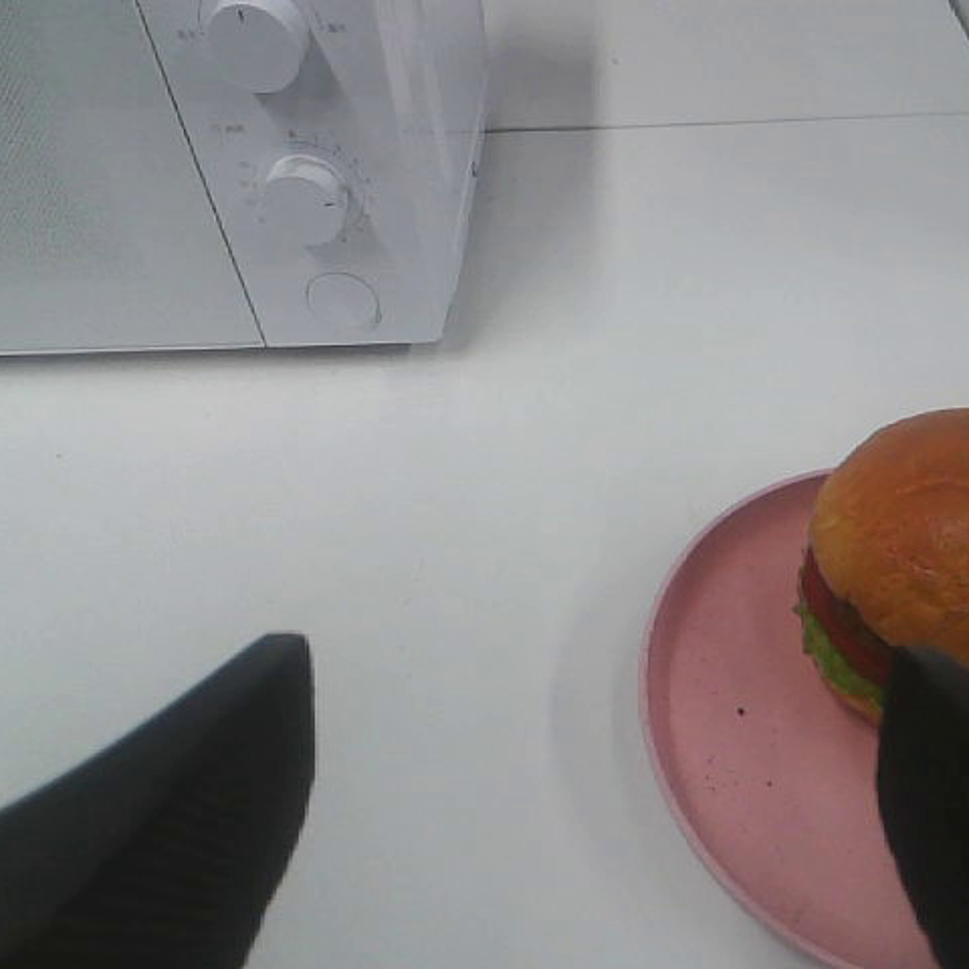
Question: Which half of a non-mirrored copy of this photo contains the part of the pink round plate at x=747, y=749, left or right?
Answer: right

Question: Compared with panning right, does panning the camera left carry more or less chance of the pink round plate at x=747, y=749 blocking the middle of the view?
Answer: less

